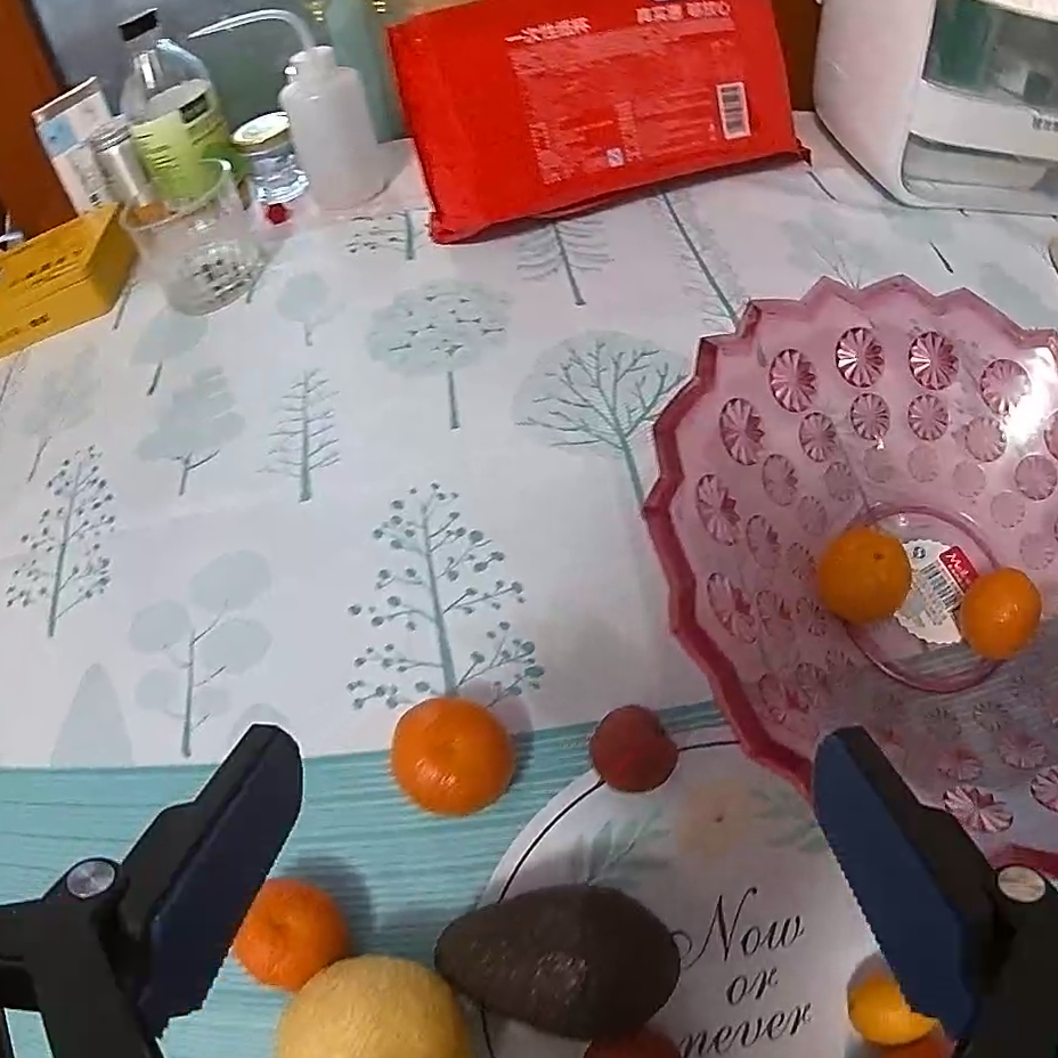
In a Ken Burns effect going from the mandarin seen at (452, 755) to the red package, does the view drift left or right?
Right
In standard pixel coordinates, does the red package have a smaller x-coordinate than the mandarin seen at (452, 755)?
No
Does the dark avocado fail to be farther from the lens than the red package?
Yes
